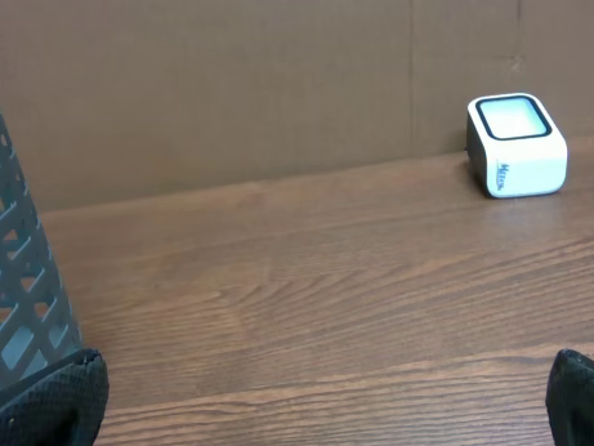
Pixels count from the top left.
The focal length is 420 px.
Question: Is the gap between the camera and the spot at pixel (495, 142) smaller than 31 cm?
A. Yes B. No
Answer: B

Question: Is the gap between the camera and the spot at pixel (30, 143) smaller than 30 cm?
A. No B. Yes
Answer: A

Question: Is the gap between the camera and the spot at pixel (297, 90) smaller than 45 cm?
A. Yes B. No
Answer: B

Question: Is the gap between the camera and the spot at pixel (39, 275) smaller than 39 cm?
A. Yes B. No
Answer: A

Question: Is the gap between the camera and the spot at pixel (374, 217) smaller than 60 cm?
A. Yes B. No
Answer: A

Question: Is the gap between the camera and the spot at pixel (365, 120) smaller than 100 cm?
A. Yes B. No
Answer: A

